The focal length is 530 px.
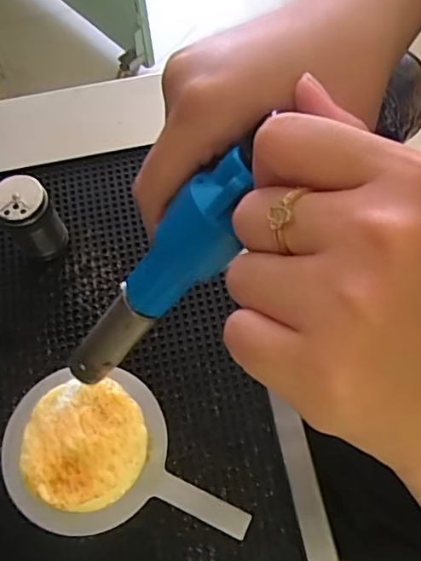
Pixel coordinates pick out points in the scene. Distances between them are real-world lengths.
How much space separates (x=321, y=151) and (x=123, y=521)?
264 mm

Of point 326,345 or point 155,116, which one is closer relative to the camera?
point 326,345

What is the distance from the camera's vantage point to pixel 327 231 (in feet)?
0.442

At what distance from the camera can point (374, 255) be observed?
0.125 m

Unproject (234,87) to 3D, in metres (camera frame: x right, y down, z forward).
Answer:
(0.008, -0.067, 0.187)

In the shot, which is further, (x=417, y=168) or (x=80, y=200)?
(x=80, y=200)

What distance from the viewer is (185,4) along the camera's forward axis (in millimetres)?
1859

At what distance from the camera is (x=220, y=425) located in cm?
49.0

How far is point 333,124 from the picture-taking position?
0.147 meters

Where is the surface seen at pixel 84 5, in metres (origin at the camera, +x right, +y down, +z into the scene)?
(-0.379, -0.828, 1.617)

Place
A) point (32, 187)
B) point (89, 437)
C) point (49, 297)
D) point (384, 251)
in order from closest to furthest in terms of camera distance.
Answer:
point (384, 251) → point (89, 437) → point (32, 187) → point (49, 297)

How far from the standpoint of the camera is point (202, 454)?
19.09 inches

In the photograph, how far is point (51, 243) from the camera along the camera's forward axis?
553mm

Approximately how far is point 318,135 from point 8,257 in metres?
0.492

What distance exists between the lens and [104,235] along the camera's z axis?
58.4 cm

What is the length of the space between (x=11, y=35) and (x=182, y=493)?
5.704 feet

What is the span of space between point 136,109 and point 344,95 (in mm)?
504

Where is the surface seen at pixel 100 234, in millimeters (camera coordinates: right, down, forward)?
(-119, -51, 584)

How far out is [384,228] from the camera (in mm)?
126

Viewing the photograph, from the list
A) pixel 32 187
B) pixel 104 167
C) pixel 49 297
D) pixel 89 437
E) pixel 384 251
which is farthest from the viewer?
pixel 104 167

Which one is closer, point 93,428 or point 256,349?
point 256,349

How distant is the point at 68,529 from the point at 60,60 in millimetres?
1721

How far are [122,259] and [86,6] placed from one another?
1.333 meters
